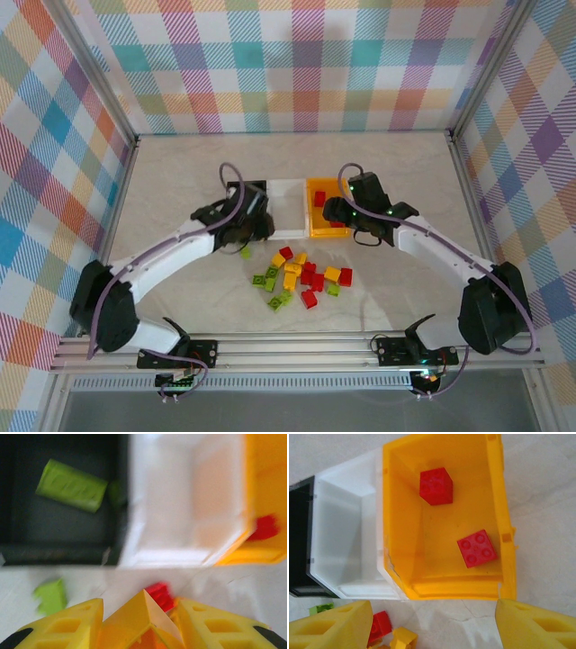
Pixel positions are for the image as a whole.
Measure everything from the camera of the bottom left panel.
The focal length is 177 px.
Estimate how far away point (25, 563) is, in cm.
15.7
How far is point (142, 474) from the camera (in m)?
0.147
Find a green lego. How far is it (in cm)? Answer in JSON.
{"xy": [71, 485], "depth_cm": 19.2}
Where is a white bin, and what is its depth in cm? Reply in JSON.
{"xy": [188, 555], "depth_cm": 20.1}
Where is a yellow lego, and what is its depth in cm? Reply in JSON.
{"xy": [134, 624], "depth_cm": 8.6}
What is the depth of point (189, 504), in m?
0.249
